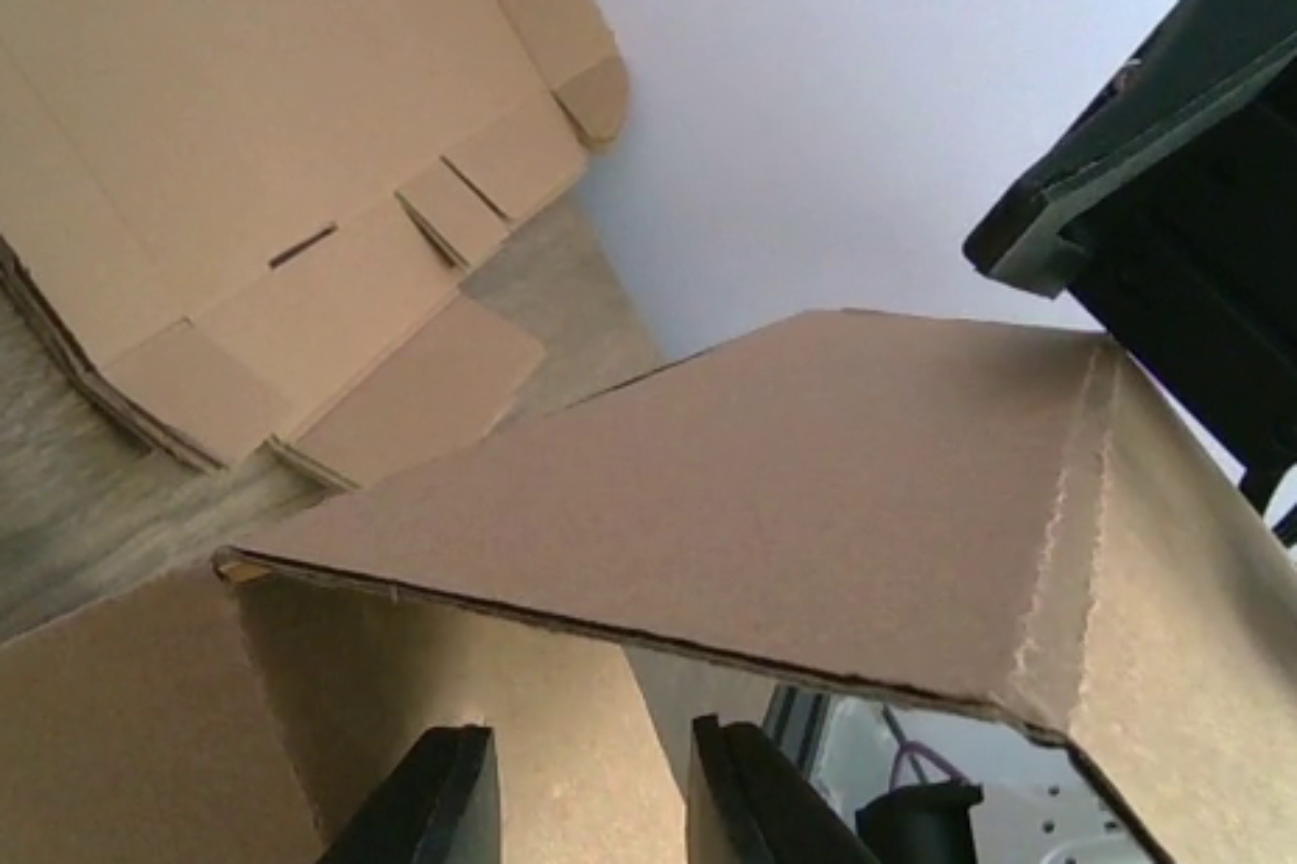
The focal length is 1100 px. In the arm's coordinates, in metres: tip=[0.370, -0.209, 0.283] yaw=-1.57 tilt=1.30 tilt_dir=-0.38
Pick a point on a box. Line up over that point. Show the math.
Box: at (926, 513)
Going straight down, the gripper lands at: (594, 789)
Gap right in the image ≈ 0.008 m
Gap up in the image ≈ 0.020 m
Image right, in the arm's axes = (cos(yaw), sin(yaw)) = (cos(-1.57), sin(-1.57)) = (0.001, -1.000)
Image up, in the arm's axes = (-sin(yaw), cos(yaw)) = (1.000, 0.001)
Move = gap right × image right + gap up × image up = 0.008 × (0.001, -1.000) + 0.020 × (1.000, 0.001) = (0.020, -0.008) m
New position = tip + move = (0.370, -0.209) + (0.020, -0.008) = (0.390, -0.217) m
Length of the move = √(0.020² + (-0.008)²) = 0.022 m
Lined up before the move (within 0.02 m)? 0.022 ≥ 0.02, so no
